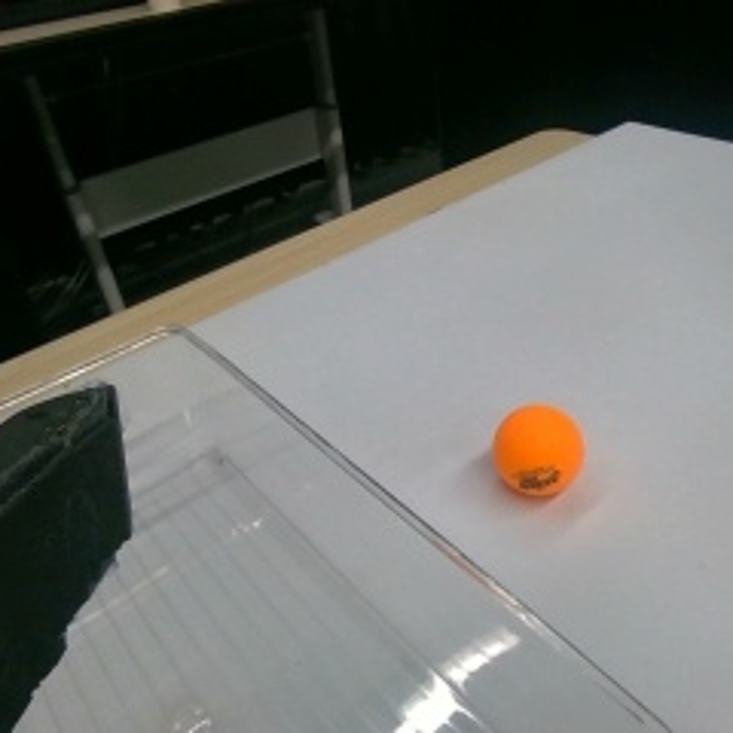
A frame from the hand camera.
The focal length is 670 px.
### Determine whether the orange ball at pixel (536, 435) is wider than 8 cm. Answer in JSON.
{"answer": false}

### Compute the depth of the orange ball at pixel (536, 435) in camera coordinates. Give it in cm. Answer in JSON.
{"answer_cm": 29}

